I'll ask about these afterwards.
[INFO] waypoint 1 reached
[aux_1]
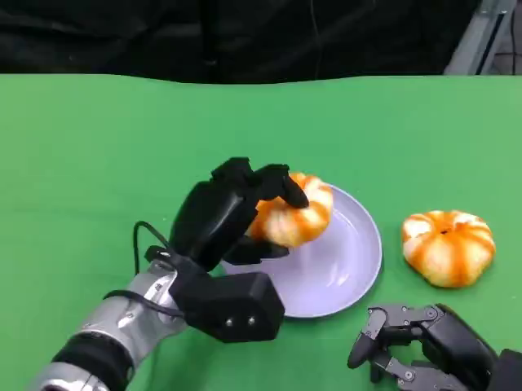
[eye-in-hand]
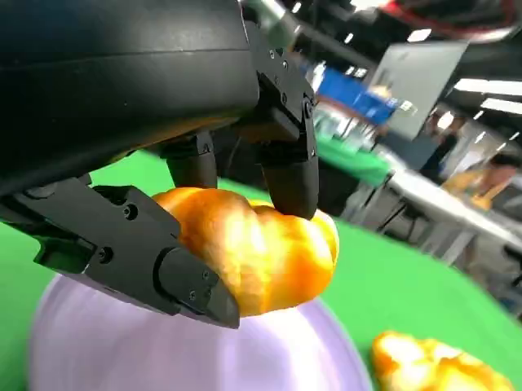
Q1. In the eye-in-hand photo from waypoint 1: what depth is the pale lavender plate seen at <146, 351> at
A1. approximately 182 millimeters

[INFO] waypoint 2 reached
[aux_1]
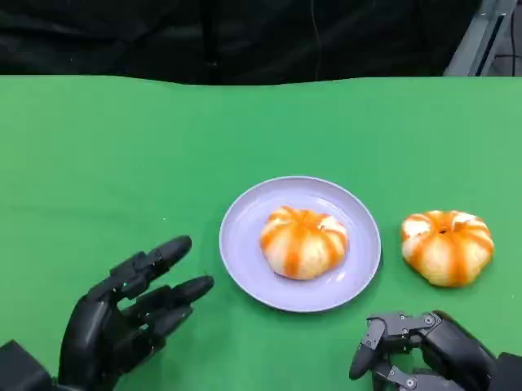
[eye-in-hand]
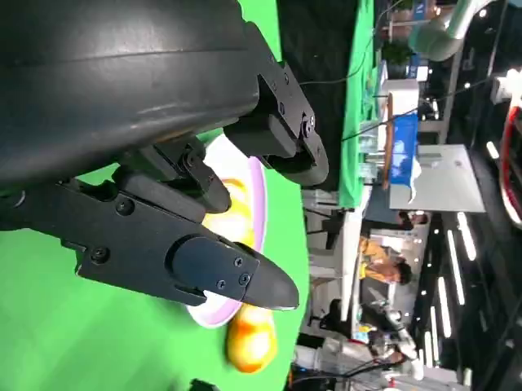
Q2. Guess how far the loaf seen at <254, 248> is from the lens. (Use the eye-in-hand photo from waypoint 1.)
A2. approximately 128 millimeters

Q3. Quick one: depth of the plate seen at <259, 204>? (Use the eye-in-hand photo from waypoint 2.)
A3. approximately 418 millimeters

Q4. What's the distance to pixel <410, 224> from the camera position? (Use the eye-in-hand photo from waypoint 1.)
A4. approximately 3017 millimeters

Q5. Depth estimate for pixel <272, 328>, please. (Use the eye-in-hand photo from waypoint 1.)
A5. approximately 239 millimeters

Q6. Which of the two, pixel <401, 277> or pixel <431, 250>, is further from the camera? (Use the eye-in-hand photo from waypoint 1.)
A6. pixel <431, 250>

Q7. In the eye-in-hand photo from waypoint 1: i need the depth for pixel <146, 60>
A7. approximately 62 millimeters

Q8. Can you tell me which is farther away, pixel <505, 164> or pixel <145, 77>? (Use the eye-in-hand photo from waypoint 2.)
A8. pixel <505, 164>

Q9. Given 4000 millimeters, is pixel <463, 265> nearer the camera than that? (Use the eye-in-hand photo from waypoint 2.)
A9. no

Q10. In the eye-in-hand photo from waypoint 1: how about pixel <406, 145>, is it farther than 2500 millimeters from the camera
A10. no

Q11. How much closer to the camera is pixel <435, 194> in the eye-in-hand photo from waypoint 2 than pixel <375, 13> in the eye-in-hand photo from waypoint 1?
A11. 3597 millimeters

